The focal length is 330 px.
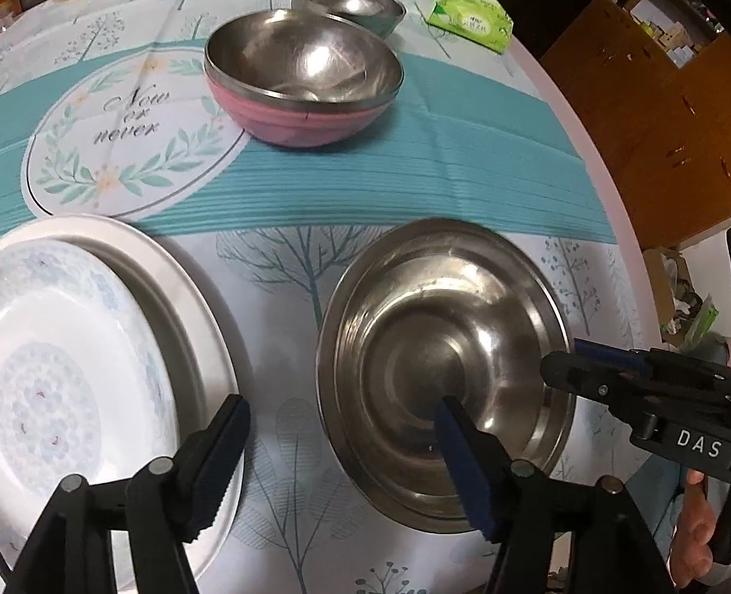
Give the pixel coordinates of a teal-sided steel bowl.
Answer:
(351, 4)

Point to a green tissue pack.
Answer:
(470, 14)

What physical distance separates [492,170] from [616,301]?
19.5 cm

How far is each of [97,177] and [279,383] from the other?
18.0cm

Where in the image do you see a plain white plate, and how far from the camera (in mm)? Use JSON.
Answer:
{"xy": [189, 296], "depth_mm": 140}

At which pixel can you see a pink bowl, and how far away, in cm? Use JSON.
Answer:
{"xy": [302, 85], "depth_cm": 19.1}

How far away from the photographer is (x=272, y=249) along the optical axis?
17.9cm

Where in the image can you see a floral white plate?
[48,382]

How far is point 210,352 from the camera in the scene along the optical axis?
0.137 meters

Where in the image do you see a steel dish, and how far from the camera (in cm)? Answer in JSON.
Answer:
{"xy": [442, 366], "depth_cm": 18.6}

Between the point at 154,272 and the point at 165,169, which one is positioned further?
the point at 165,169

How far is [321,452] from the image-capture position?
0.511 feet

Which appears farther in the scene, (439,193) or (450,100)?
(450,100)

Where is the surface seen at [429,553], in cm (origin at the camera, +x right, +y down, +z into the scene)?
(4.3, 15.3, 15.4)

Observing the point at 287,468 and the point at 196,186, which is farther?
the point at 196,186

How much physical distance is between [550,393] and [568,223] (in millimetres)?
202

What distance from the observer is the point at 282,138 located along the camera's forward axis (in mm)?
172

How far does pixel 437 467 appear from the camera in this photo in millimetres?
158

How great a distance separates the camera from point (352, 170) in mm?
213

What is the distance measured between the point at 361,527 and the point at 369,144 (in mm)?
248

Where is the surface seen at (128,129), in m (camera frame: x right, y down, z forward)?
(-0.164, -0.124, 0.170)

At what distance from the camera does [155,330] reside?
0.432 ft

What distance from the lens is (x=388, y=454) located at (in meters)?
0.156
